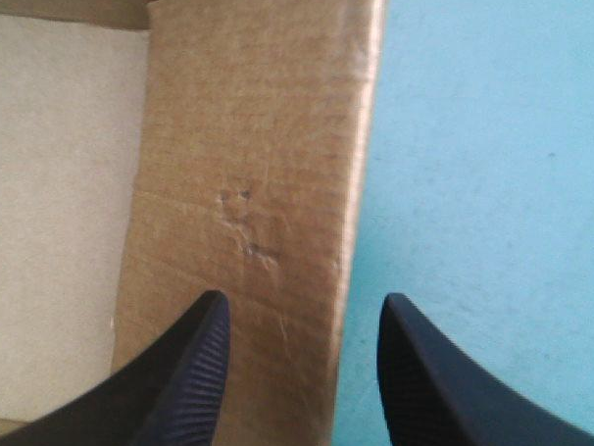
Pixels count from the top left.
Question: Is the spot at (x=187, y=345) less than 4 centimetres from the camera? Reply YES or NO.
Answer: NO

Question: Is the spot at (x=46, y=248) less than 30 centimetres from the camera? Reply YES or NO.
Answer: YES

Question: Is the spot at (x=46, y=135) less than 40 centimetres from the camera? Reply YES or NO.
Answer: YES

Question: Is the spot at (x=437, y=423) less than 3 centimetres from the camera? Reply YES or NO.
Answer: NO

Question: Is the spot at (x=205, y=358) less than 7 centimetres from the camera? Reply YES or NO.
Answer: NO

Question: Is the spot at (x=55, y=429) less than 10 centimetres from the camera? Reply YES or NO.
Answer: YES

